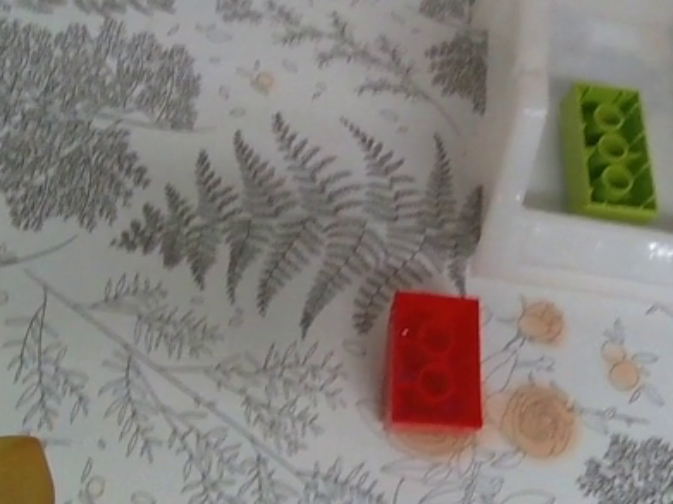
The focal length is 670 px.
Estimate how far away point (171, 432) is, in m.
0.23
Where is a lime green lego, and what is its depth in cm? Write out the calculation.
Location: (608, 162)
Edge pixels: (563, 159), (647, 150)
Size in pixels = sqrt((647 - 563)^2 + (159 - 150)^2) = 84 px
Real size ≈ 3.7 cm
Distance from the camera = focal length * real size / size in pixels = 670 * 3.7 / 84 = 29.5 cm
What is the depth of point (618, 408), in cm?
26.4
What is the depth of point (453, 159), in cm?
30.4
